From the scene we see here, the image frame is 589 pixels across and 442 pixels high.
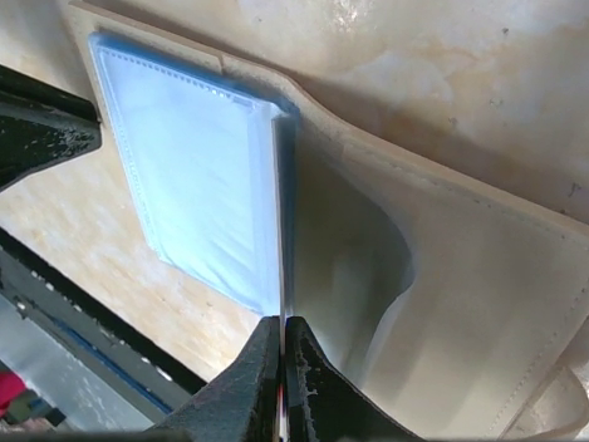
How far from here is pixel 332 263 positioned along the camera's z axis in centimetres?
15.6

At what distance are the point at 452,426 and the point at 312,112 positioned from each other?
10.1cm

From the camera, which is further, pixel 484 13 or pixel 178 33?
pixel 178 33

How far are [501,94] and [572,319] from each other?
5.1cm

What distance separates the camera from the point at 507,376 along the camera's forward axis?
0.437ft

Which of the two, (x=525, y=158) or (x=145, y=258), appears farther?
(x=145, y=258)

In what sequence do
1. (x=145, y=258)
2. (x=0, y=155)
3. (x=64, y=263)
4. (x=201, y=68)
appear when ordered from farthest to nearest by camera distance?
(x=64, y=263), (x=145, y=258), (x=0, y=155), (x=201, y=68)

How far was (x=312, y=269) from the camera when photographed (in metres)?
0.163

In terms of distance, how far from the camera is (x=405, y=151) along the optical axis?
0.123 metres

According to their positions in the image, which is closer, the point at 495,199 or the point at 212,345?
the point at 495,199

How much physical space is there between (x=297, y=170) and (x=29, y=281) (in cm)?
37.9

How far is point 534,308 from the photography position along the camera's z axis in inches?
4.65

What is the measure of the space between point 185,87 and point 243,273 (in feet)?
0.223

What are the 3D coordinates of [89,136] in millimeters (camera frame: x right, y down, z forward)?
(-72, -30, 194)

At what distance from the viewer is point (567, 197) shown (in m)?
0.106

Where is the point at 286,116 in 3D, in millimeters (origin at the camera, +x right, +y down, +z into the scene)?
(-2, -25, 134)

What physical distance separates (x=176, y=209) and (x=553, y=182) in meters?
0.123

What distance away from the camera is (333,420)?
7.8cm

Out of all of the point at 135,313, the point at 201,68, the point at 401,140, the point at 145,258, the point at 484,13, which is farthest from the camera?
the point at 135,313

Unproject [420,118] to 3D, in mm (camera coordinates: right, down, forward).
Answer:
(27, -22, 117)

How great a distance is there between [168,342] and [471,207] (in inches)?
9.60

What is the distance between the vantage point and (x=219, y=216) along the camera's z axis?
17.5cm

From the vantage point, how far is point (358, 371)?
176 mm
